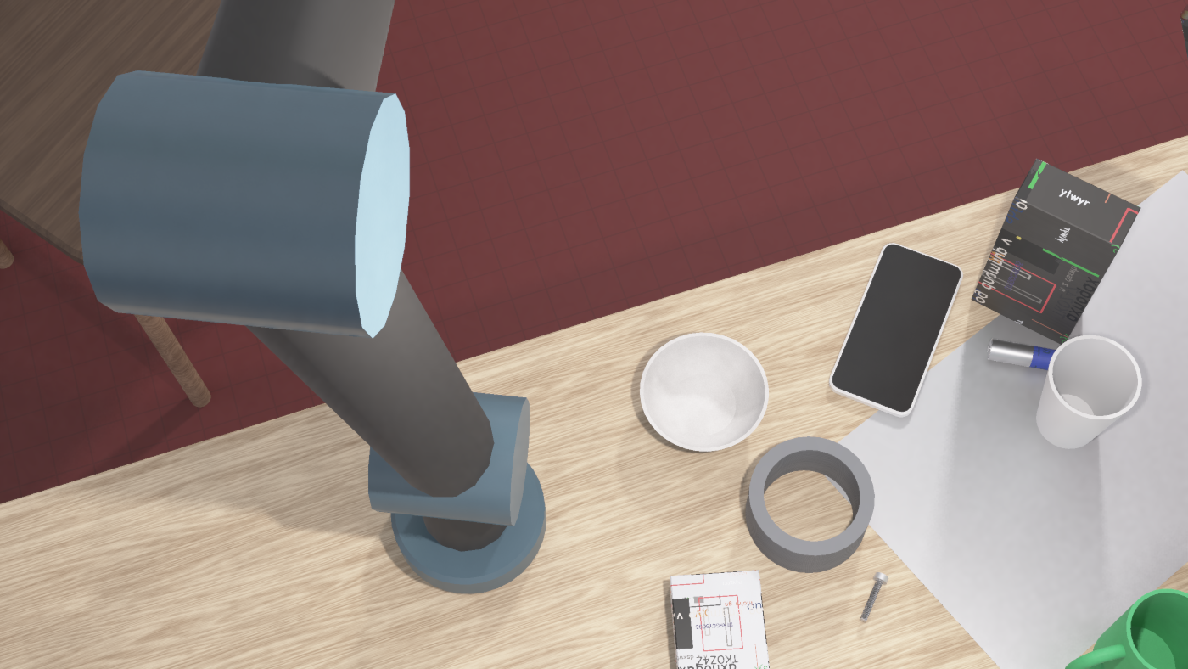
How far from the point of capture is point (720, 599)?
1.27m

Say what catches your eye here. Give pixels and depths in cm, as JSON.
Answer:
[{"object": "box", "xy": [1053, 250], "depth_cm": 127.2}]

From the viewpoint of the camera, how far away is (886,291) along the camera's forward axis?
55.10 inches

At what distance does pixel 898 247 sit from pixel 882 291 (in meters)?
0.05

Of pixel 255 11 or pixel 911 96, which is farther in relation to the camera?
pixel 911 96

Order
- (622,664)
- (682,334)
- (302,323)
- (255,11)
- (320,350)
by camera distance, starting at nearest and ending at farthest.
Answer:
1. (302,323)
2. (255,11)
3. (320,350)
4. (622,664)
5. (682,334)

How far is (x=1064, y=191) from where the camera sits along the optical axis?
124.1 cm

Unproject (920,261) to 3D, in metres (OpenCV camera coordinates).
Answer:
(0.283, -0.064, 1.411)

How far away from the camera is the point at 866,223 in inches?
92.58

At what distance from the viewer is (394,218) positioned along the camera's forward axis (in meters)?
0.65

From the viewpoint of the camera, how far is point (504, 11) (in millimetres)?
2524

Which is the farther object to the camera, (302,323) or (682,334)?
(682,334)

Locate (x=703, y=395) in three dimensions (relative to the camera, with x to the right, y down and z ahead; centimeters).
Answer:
(9.2, 5.1, 136.8)

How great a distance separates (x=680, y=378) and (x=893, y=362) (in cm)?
18.0

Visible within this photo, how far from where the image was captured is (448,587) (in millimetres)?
1293

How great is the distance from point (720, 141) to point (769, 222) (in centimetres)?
15.2

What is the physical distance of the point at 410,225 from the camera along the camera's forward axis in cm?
236.9

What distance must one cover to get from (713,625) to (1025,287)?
1.250ft
